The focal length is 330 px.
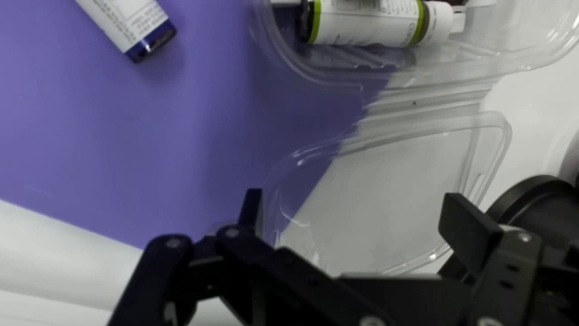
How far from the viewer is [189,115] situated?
169 millimetres

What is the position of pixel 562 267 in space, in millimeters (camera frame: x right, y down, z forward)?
(90, 34, 111)

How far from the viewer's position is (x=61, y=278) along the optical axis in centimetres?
17.4

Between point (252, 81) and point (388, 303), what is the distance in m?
0.129

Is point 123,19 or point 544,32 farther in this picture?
point 544,32

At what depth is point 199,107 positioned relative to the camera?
0.170 m

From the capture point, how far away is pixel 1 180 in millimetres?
148

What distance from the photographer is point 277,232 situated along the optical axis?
0.704 feet

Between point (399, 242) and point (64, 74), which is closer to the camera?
point (64, 74)

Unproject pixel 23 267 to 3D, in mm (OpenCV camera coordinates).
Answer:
(-133, 51, 165)

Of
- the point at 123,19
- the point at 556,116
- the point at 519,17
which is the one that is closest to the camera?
the point at 123,19

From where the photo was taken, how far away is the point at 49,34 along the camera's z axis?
0.137 metres

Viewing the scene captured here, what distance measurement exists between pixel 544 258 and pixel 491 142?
182 mm

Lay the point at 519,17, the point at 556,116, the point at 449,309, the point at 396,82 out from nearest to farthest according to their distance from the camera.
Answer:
the point at 449,309
the point at 396,82
the point at 519,17
the point at 556,116

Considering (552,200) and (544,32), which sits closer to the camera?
(544,32)

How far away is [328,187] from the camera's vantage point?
21.9cm

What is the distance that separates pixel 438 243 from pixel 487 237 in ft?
0.570

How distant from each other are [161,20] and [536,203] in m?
0.326

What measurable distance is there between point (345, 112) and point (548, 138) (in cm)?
21.5

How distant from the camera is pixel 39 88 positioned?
0.466 feet

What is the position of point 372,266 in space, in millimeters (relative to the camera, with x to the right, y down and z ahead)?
(64, 80, 261)

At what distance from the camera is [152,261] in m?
0.099

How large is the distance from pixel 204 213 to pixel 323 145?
82 mm
